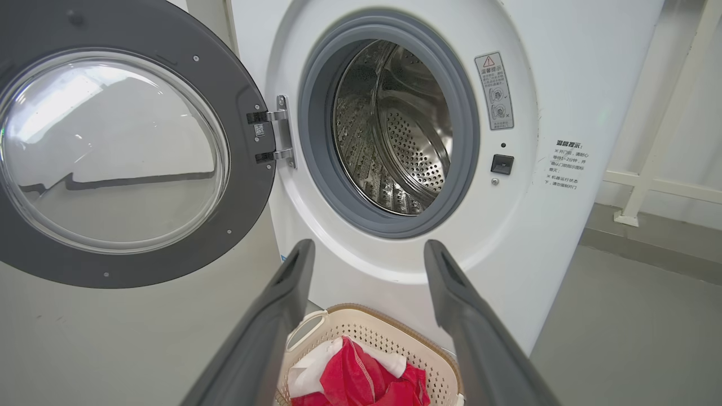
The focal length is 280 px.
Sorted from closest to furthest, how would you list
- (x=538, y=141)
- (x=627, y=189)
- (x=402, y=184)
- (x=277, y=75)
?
(x=538, y=141) → (x=277, y=75) → (x=402, y=184) → (x=627, y=189)

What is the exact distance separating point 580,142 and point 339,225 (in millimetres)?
407

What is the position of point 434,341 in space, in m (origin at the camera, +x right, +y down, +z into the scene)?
(0.132, 0.240, 0.481)

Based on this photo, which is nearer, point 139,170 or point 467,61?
point 467,61

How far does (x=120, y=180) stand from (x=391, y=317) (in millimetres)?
503

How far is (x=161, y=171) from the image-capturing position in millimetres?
436

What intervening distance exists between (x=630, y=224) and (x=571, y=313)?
472 mm

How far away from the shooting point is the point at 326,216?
57.6 centimetres

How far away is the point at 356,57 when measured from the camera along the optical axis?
1.586 feet

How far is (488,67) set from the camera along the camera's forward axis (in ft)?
0.975

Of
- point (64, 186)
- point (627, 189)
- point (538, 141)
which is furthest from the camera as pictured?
point (627, 189)

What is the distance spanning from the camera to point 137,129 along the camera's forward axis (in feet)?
1.314

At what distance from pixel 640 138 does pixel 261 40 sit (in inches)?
45.59

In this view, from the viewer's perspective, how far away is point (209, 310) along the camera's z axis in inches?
28.85

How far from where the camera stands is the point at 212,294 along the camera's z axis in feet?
2.609

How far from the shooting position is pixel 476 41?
0.965 ft

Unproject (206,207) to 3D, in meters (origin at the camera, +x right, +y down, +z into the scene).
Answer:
(-0.274, 0.008, 0.500)

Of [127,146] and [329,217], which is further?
[329,217]

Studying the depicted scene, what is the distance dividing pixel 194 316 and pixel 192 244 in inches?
12.95

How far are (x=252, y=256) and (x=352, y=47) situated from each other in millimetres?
761

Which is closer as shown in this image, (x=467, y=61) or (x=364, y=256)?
(x=467, y=61)

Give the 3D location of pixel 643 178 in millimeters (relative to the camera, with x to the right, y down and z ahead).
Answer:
(902, -80, 837)

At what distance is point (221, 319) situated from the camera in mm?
704
